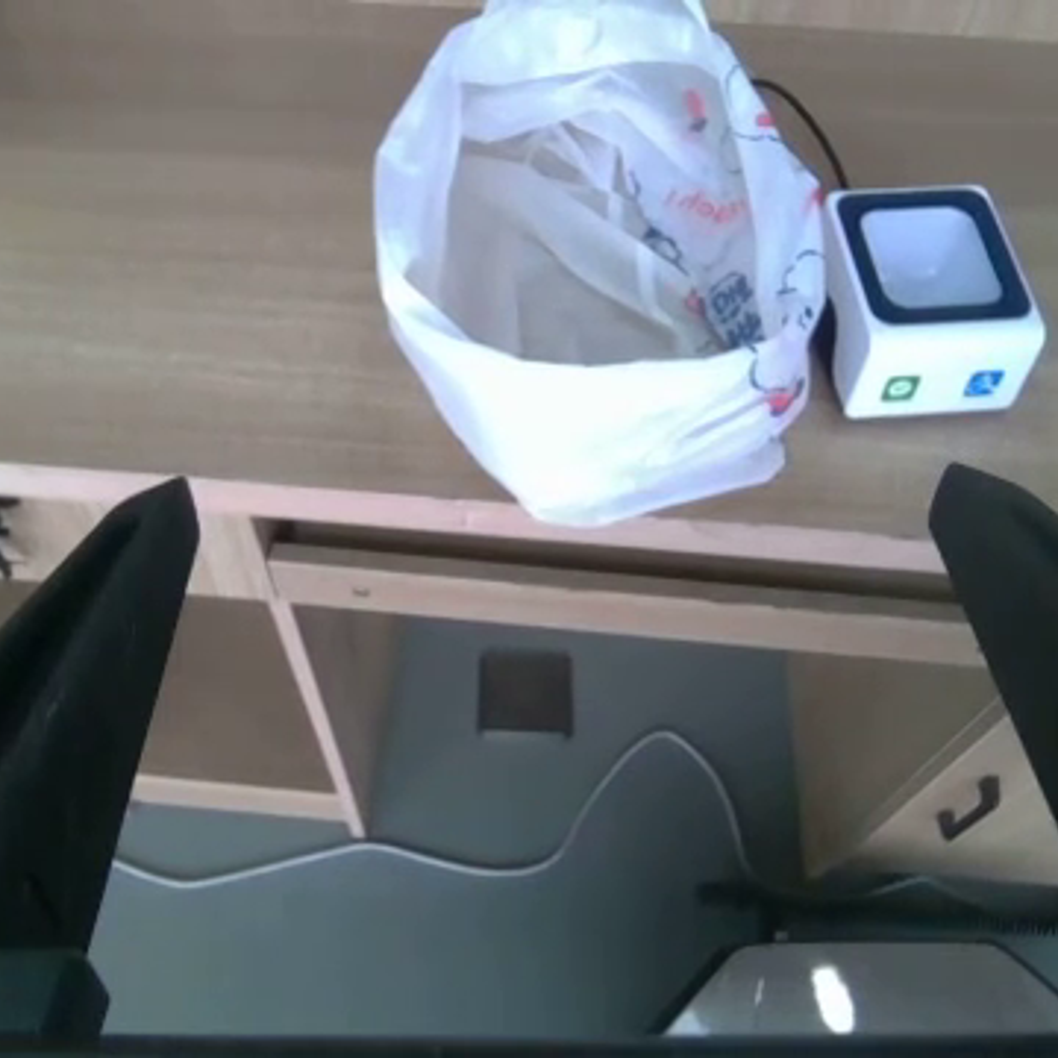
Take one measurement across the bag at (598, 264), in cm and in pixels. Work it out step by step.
Actual span ≈ 21.2 cm
Opposite edges: (377, 264), (824, 264)
Span in the image = 824 - 377 = 447 px
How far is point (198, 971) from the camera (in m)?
1.035
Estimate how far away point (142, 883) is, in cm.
108.2
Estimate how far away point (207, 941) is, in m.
1.049
